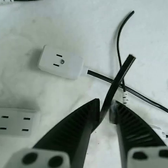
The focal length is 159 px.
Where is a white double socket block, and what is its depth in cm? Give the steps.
Location: (15, 121)
Endpoints: (15, 137), (17, 108)
Apparent span = √((17 - 15)² + (137 - 108)²) = 29 px
Real span ≈ 3.2 cm
Distance from the camera = focal length · real span / apparent span = 159 · 3.2 / 29 = 17.5 cm
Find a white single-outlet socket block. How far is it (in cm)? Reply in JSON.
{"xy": [61, 63], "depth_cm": 19.5}
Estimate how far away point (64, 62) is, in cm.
19.5
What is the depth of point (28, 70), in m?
0.205
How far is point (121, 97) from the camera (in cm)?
22.5
